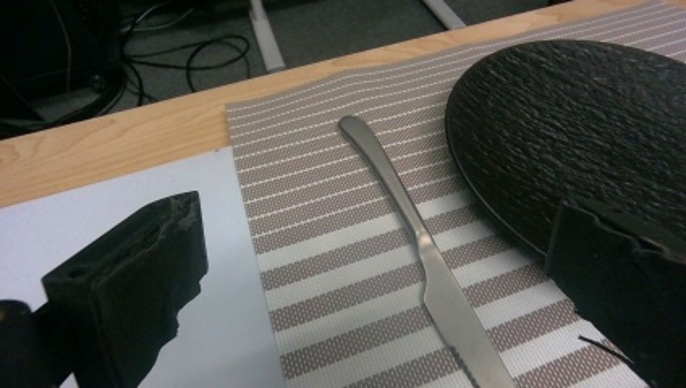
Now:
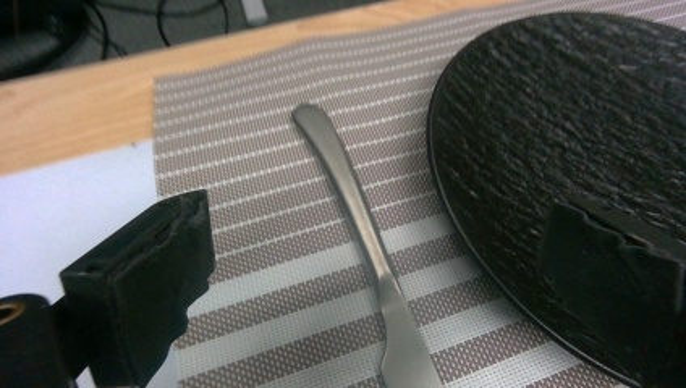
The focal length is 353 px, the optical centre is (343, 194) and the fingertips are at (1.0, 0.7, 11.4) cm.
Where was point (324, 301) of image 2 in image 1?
[375, 254]
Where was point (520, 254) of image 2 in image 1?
[523, 211]
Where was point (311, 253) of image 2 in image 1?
[362, 221]
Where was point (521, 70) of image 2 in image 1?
[515, 84]
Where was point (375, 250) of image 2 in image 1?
[413, 217]
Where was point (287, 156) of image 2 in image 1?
[336, 154]
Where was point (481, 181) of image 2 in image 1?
[490, 163]
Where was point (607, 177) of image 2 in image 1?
[590, 158]
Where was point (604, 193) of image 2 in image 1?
[588, 170]
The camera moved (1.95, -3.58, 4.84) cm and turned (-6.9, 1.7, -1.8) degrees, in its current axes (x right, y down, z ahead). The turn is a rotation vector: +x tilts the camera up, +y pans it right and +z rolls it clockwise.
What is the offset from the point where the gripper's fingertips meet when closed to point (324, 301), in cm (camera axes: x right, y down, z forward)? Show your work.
Same point in image 1: (375, 254)
Lens distortion: small
With the camera's turn undone = (375, 254) rotated by (6.9, -1.7, 1.8) degrees = (363, 212)
Shift in y = 212 - 301 = -89 px
Pixels from centre = 212 - 194 = 18 px
Depth = (focal length * move down - pixels from centre * move ahead) / shift = (353 * (-3.58) - 18 * 4.84) / (-89) = (-1263.74 - 87.12) / (-89) = -1350.86 / (-89) = 15.2 cm
Right of the camera = (x - centre x) * depth / focal length = (324 - 343) * 15.2 / 353 = -0.8 cm
Down from the camera = (y - centre y) * depth / focal length = (301 - 194) * 15.2 / 353 = 4.6 cm
From the fingertips = (right, down, depth) - fingertips = (-0.8, 4.6, 15.2) - (1.0, 0.7, 11.4) = (-1.8, 3.9, 3.8) cm
If I closed now, would that point be between the fingertips? no
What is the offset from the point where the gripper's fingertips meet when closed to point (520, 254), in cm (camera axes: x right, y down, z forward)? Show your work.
Same point in image 1: (523, 211)
Lens distortion: small
With the camera's turn undone = (523, 211) rotated by (6.9, -1.7, 1.8) degrees = (510, 174)
Shift in y = 174 - 254 = -80 px
Pixels from centre = 174 - 194 = -20 px
Depth = (focal length * move down - pixels from centre * move ahead) / shift = (353 * (-3.58) - (-20) * 4.84) / (-80) = (-1263.74 - (-96.8)) / (-80) = -1166.94 / (-80) = 14.6 cm
Right of the camera = (x - centre x) * depth / focal length = (520 - 343) * 14.6 / 353 = 7.3 cm
Down from the camera = (y - centre y) * depth / focal length = (254 - 194) * 14.6 / 353 = 2.5 cm
From the fingertips = (right, down, depth) - fingertips = (7.3, 2.5, 14.6) - (1.0, 0.7, 11.4) = (6.3, 1.8, 3.2) cm
If I closed now, would that point be between the fingertips? no
